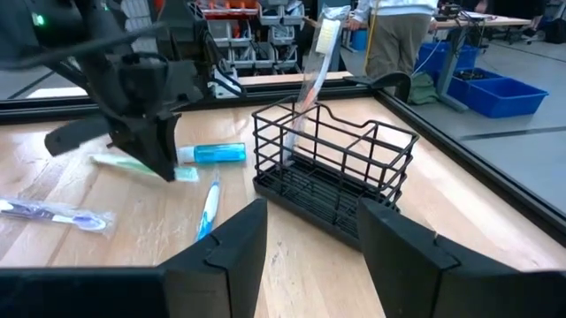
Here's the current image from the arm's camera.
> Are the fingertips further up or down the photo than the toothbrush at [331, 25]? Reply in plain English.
The fingertips are further down in the photo.
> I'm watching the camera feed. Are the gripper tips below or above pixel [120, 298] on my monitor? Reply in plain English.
In the image, the gripper tips are above pixel [120, 298].
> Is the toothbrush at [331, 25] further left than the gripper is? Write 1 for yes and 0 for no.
0
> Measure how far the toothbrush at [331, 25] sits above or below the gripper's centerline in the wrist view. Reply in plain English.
Should be 7.9 cm up.
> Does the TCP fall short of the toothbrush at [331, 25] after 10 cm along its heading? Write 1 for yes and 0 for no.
1
